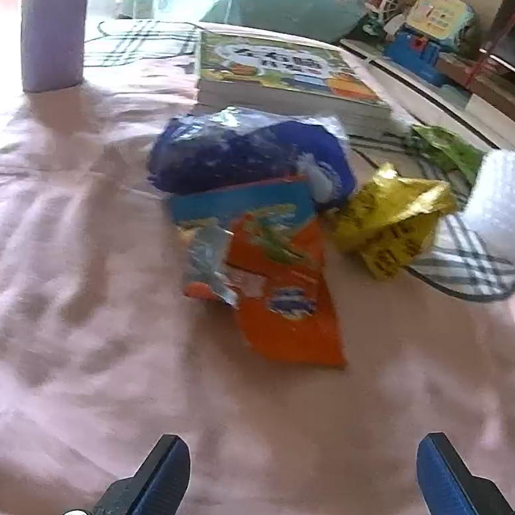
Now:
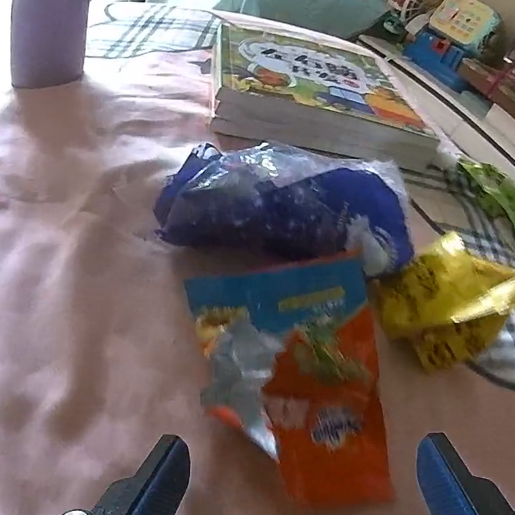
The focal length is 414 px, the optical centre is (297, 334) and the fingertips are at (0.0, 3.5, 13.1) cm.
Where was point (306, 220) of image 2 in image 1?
[262, 158]
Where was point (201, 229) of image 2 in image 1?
[183, 171]
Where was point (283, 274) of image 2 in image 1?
[244, 191]
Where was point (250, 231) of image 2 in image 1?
[221, 171]
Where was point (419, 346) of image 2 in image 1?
[365, 254]
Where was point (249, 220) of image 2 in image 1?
[219, 161]
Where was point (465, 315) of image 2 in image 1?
[396, 218]
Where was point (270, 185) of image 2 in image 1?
[233, 134]
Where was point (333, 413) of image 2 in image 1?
[287, 292]
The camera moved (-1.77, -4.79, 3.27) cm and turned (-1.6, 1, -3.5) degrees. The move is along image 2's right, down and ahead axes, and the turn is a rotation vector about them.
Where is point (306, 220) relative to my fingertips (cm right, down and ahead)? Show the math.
In image 1: (262, 158)
Lens distortion: too large to triangulate
Estimated depth ≈ 14.8 cm
Right of the camera = (x − centre x) × depth ÷ focal length = (306 − 297) × 14.8 ÷ 414 = 0.3 cm
Down from the camera = (y − centre y) × depth ÷ focal length = (220 − 334) × 14.8 ÷ 414 = -4.1 cm
From the fingertips = (right, down, depth) − fingertips = (0.3, -4.1, 14.8) − (0.0, 3.5, 13.1) = (0.3, -7.6, 1.7) cm
If I closed now, would that point be between the fingertips? no
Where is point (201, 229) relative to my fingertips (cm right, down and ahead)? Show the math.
In image 1: (183, 171)
Lens distortion: too large to triangulate
Estimated depth ≈ 14.9 cm
Right of the camera ≈ -3.6 cm
Down from the camera ≈ -4.0 cm
From the fingertips = (right, down, depth) − fingertips = (-3.6, -4.0, 14.9) − (0.0, 3.5, 13.1) = (-3.6, -7.5, 1.8) cm
If I closed now, would that point be between the fingertips? no
